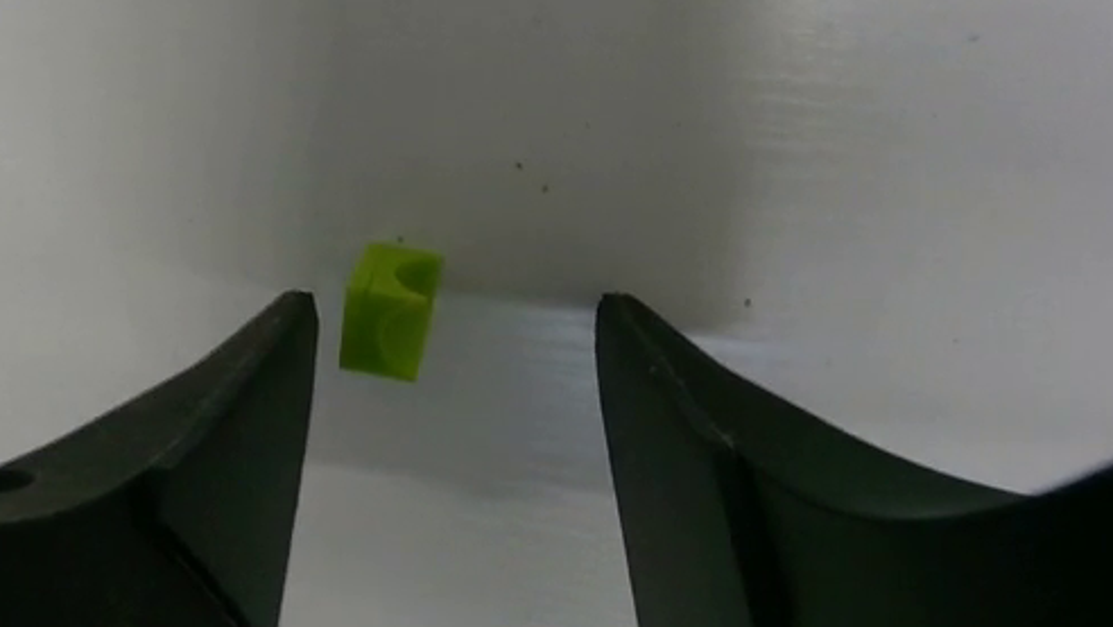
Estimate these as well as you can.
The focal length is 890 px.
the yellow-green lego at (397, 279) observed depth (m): 0.147
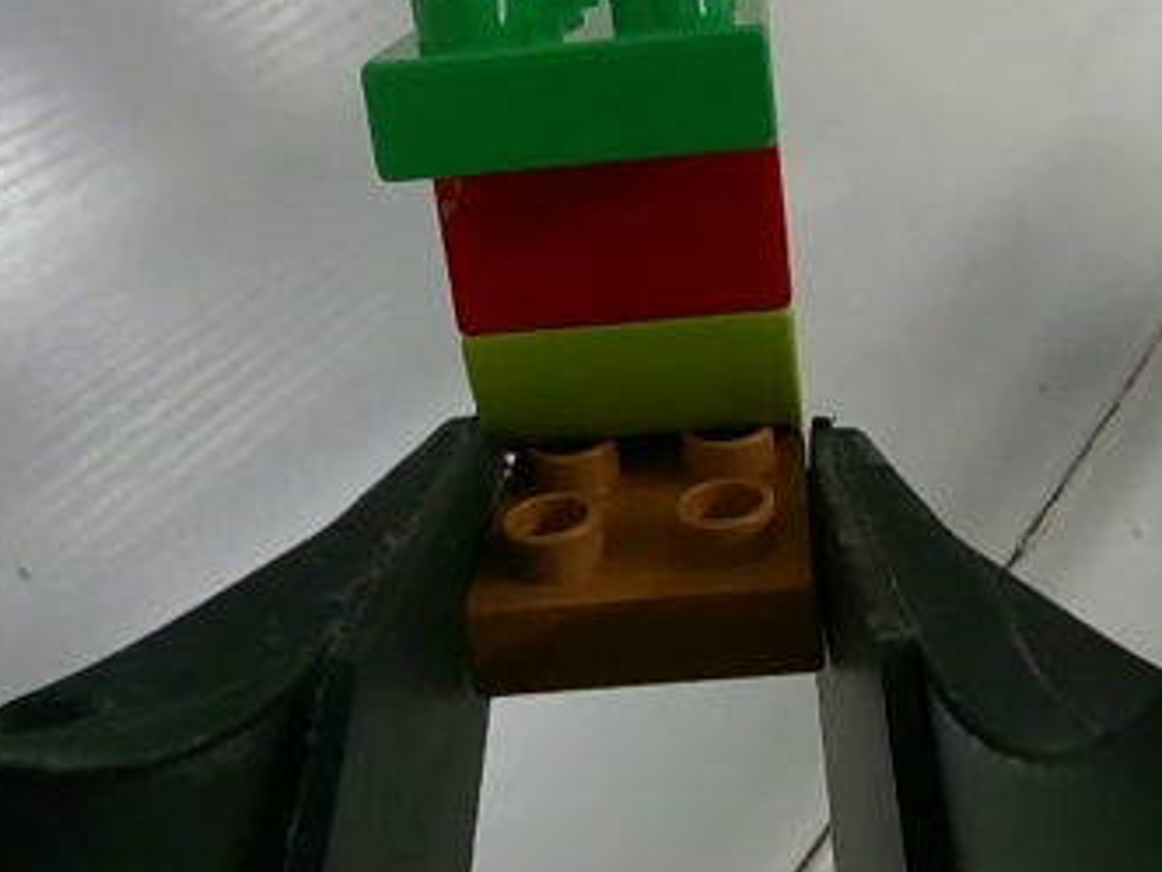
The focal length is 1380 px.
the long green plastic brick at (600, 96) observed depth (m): 0.107
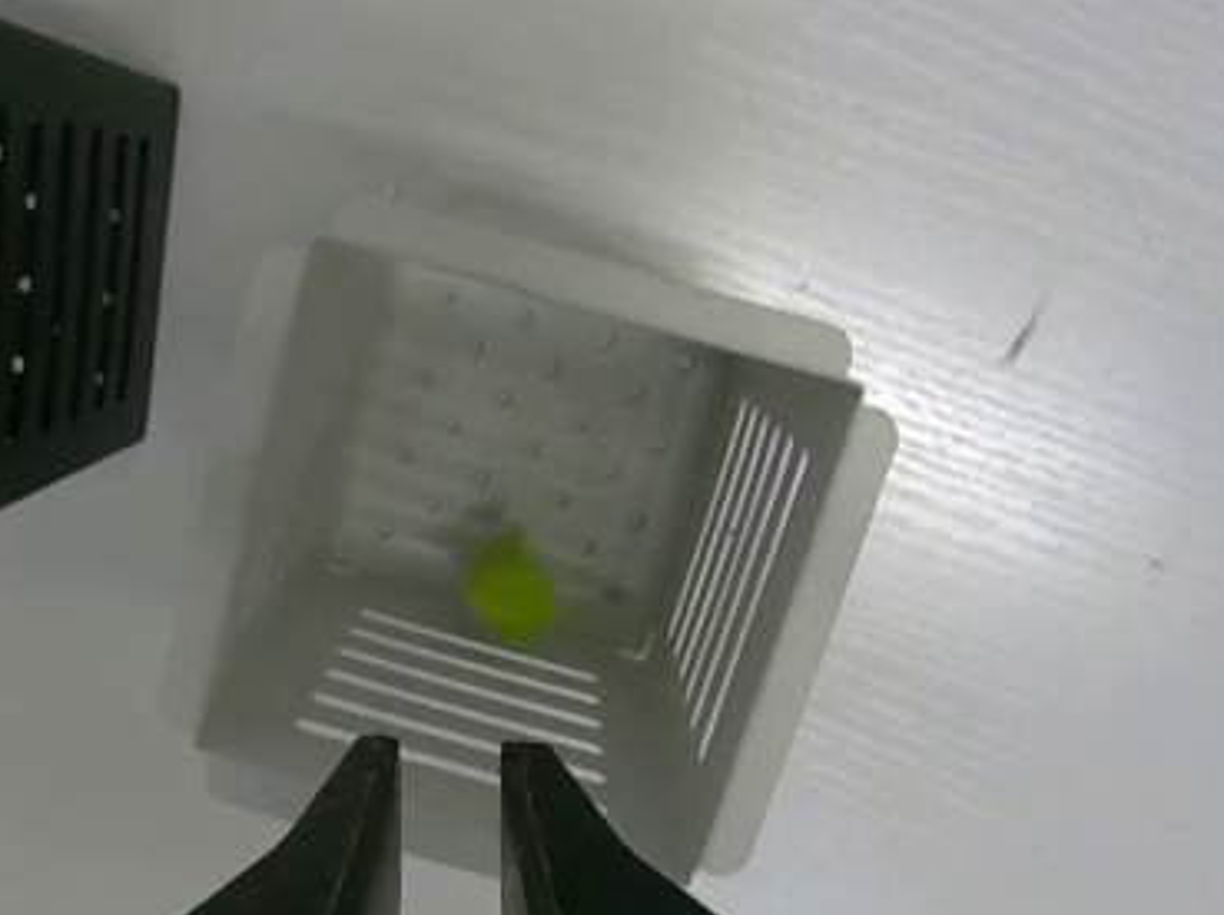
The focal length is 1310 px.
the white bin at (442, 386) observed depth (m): 0.272
